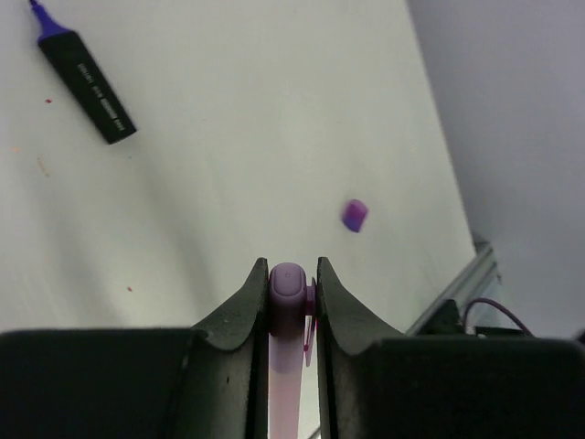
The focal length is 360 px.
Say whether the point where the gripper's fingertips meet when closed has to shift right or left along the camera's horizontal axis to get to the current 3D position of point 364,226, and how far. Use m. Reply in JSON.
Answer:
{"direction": "right", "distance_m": 0.083}

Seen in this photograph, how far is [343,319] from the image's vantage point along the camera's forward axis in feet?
0.279

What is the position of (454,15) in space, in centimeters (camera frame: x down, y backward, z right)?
(-35.0, -60.3, 26.7)

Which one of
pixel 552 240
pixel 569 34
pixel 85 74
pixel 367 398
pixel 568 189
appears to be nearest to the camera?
pixel 367 398

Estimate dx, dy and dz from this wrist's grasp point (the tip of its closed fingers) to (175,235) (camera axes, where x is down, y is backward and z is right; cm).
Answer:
(-0.7, -13.2, -9.4)

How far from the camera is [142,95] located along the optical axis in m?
0.276

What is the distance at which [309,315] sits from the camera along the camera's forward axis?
5.21 inches

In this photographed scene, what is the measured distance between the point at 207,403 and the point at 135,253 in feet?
0.783

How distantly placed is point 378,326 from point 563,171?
2.147 feet

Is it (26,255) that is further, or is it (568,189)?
(568,189)

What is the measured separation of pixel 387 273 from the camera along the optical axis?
0.461 metres

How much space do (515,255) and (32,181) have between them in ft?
2.423

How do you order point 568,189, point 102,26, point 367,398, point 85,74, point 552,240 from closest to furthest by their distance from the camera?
point 367,398 → point 85,74 → point 102,26 → point 568,189 → point 552,240

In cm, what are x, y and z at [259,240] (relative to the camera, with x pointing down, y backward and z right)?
(1.9, -33.4, -3.6)

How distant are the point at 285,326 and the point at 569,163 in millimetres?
634

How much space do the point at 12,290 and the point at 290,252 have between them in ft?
0.719

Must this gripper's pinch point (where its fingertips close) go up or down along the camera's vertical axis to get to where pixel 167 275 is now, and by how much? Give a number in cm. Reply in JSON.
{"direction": "down", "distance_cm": 2.3}

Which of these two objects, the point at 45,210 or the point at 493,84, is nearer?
the point at 45,210

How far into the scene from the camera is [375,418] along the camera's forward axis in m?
0.039

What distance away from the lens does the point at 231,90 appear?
0.333 m

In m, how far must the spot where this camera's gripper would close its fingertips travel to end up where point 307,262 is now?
0.224

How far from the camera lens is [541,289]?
0.662 meters

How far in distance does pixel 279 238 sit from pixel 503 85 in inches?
19.54

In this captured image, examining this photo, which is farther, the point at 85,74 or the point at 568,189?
the point at 568,189

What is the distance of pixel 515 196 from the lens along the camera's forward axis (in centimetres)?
63.6

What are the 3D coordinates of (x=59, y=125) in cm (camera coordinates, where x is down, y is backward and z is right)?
(-6.4, -23.7, -15.9)

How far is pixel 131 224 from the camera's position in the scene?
26.0 centimetres
